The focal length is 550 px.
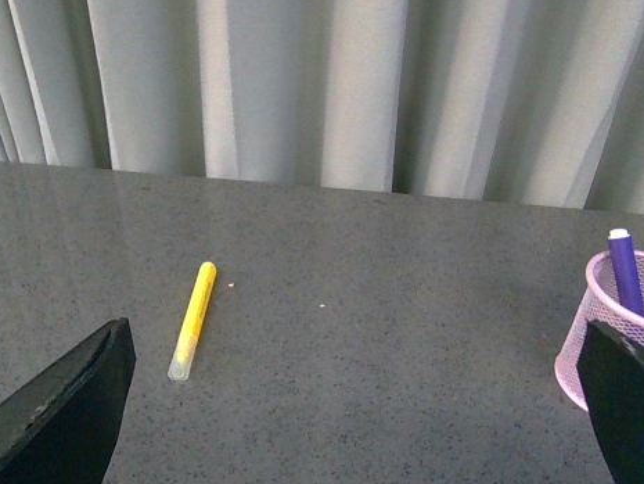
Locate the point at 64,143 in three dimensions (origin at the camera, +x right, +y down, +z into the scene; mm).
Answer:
(-320, -122, 670)

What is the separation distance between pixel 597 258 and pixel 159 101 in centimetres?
49.4

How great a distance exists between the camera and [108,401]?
0.291 ft

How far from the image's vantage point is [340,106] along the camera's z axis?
2.058 ft

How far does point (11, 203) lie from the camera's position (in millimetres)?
611

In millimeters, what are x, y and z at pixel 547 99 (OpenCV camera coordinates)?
(261, -165, 642)

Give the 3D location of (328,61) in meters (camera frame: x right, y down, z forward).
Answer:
(0.007, -0.202, 0.613)

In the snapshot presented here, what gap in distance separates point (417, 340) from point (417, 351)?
0.52 inches

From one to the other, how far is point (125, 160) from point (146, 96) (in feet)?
0.300

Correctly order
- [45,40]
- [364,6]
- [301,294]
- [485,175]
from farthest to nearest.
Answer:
[485,175], [45,40], [364,6], [301,294]

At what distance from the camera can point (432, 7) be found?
586 mm

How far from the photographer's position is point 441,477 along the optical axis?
36.0 cm

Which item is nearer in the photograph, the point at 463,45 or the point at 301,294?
the point at 301,294

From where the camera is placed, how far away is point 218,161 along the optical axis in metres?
0.680

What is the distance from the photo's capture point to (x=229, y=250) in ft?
1.828

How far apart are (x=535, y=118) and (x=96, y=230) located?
517 mm

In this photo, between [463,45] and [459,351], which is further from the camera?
[463,45]

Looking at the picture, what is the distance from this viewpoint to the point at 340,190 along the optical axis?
2.237ft

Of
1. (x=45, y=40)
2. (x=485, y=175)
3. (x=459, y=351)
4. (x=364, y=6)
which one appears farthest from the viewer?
(x=485, y=175)

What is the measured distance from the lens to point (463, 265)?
1.855 ft

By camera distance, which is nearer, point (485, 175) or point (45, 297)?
point (45, 297)

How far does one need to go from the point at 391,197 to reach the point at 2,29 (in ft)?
1.560

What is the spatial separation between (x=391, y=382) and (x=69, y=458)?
36.8cm
